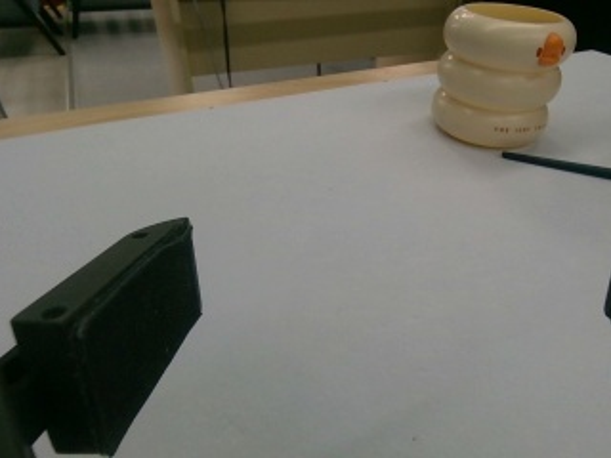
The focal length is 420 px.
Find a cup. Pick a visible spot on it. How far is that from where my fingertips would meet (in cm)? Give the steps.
Where the fingertips would meet: at (395, 236), depth ≈ 11.2 cm
Cup: at (508, 41), depth ≈ 30.1 cm
Ahead = object depth - fingertip depth = 30.1 - 11.2 = 18.9 cm
Right of the fingertips ≈ 9.9 cm
Down from the fingertips ≈ -14.0 cm
Straight-line distance = √(ahead² + right² + down²) = √(18.9² + 9.9² + (-14.0)²) = 25.5 cm
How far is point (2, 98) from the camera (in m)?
2.031
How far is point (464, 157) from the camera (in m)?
0.343
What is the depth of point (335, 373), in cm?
17.9
